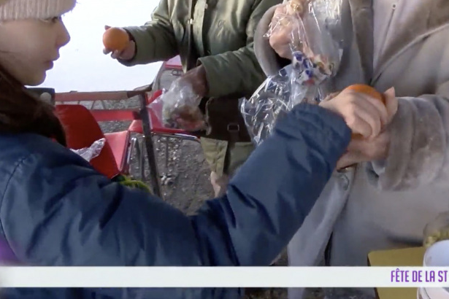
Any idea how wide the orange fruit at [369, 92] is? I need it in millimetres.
71
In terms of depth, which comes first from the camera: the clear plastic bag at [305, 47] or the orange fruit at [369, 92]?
orange fruit
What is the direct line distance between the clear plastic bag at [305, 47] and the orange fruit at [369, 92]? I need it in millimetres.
241
